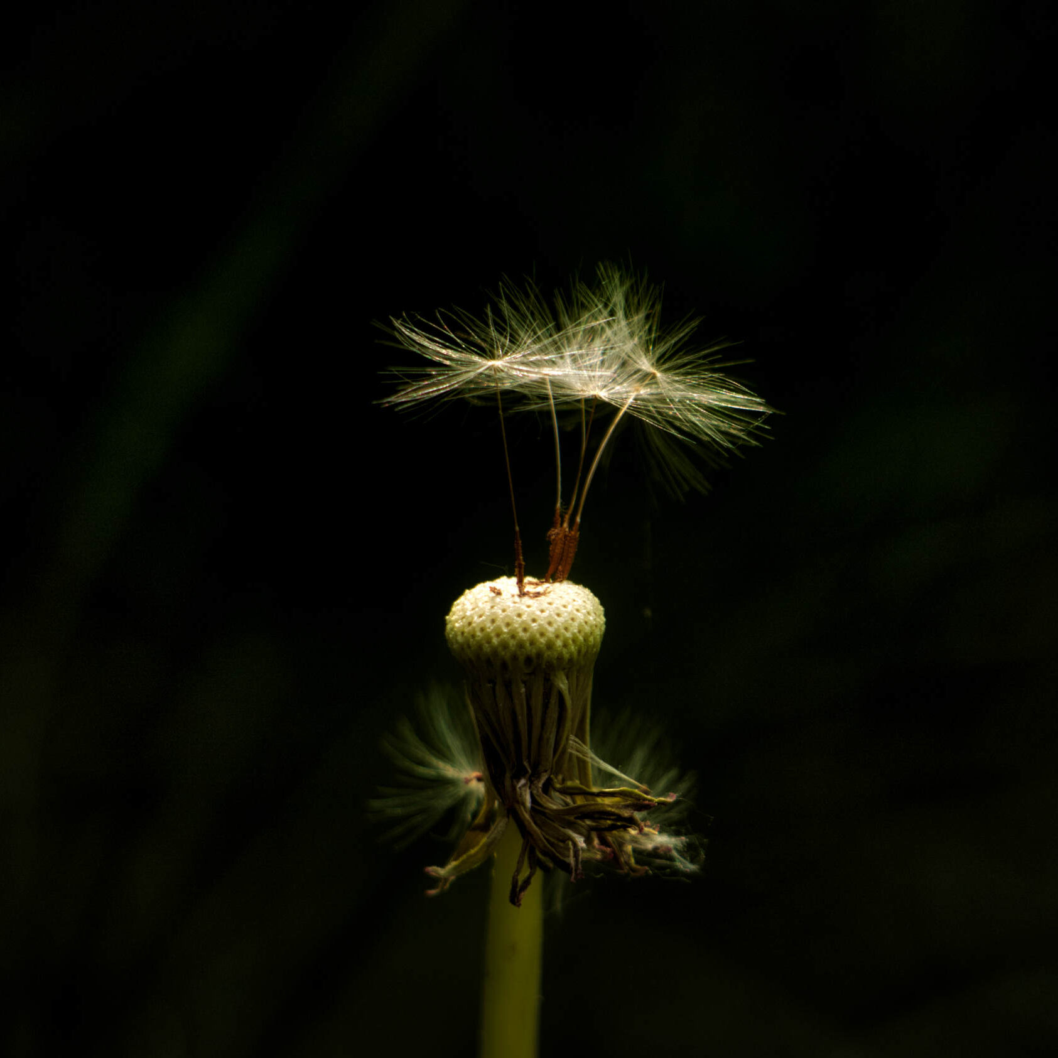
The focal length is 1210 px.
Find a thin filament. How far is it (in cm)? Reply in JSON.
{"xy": [513, 509], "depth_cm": 6.7}
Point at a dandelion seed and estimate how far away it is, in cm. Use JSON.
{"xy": [431, 771], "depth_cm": 7.9}
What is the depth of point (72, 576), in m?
0.083
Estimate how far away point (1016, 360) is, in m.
0.081
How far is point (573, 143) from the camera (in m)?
0.081
